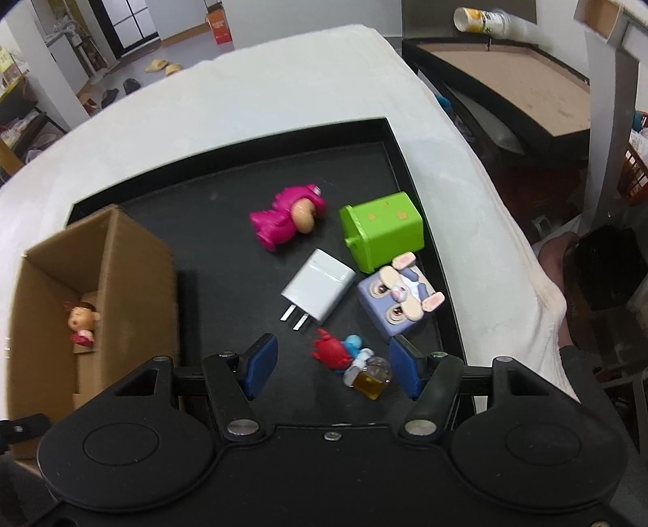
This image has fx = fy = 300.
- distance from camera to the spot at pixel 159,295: 19.1cm
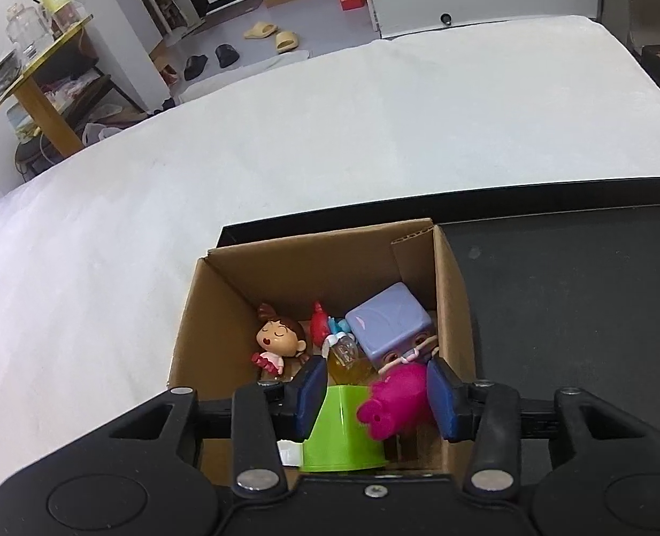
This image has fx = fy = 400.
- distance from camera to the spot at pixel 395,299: 22.5cm
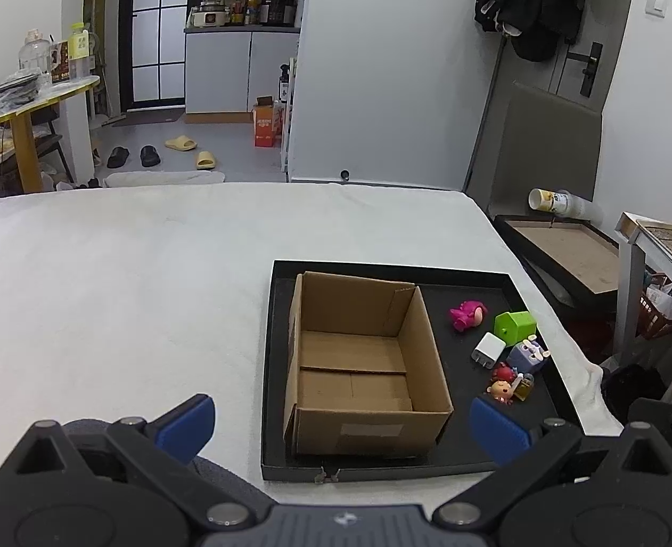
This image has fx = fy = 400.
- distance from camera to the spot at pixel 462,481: 36.1cm
